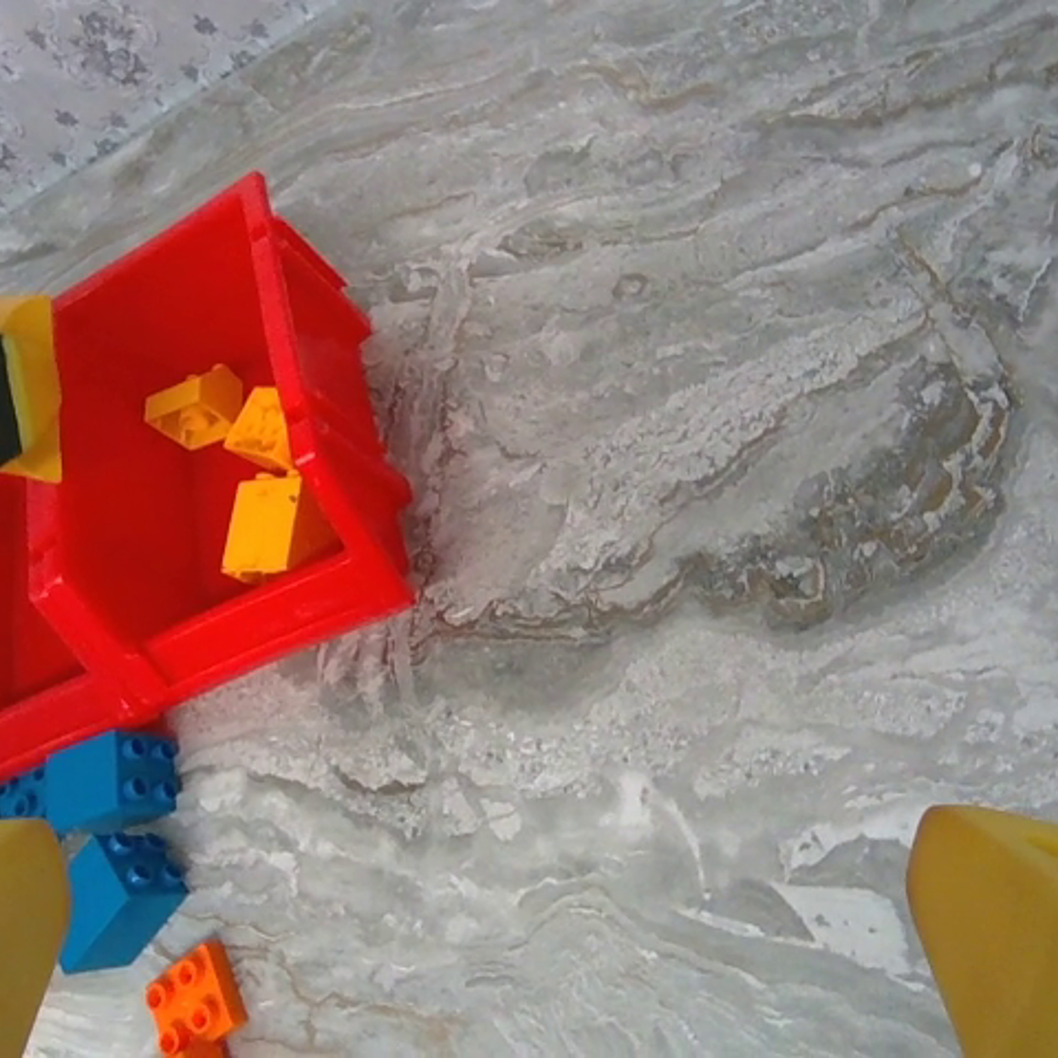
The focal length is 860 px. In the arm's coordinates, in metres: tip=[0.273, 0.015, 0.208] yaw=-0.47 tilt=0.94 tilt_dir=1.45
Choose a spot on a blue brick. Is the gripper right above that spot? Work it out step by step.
Blue brick: at (126, 882)
Going straight down, the gripper lands at: (771, 887)
Error right in the image ≈ -0.225 m
Error up in the image ≈ 0.008 m
Image right, in the arm's axes = (cos(yaw), sin(yaw)) = (cos(-0.47), sin(-0.47)) = (0.892, -0.453)
Image up, in the arm's axes = (-sin(yaw), cos(yaw)) = (0.453, 0.892)
Move = error right × image right + error up × image up = -0.225 × (0.892, -0.453) + 0.008 × (0.453, 0.892) = (-0.197, 0.109) m
Target = tip + move = (0.273, 0.015) + (-0.197, 0.109) = (0.076, 0.124) m
Distance to move = √((-0.197)² + 0.109²) = 0.225 m
Lined up (within 0.02 m)? 0.225 ≥ 0.02, so no
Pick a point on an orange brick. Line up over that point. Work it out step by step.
Orange brick: at (195, 1001)
Going straight down, the gripper lands at: (771, 887)
Error right in the image ≈ -0.206 m
Error up in the image ≈ -0.033 m
Image right, in the arm's axes = (cos(yaw), sin(yaw)) = (cos(-0.47), sin(-0.47)) = (0.892, -0.453)
Image up, in the arm's axes = (-sin(yaw), cos(yaw)) = (0.453, 0.892)
Move = error right × image right + error up × image up = -0.206 × (0.892, -0.453) + (-0.033) × (0.453, 0.892) = (-0.199, 0.064) m
Target = tip + move = (0.273, 0.015) + (-0.199, 0.064) = (0.074, 0.079) m
Distance to move = √((-0.199)² + 0.064²) = 0.209 m
Already lined up (within 0.02 m)? 0.209 ≥ 0.02, so no
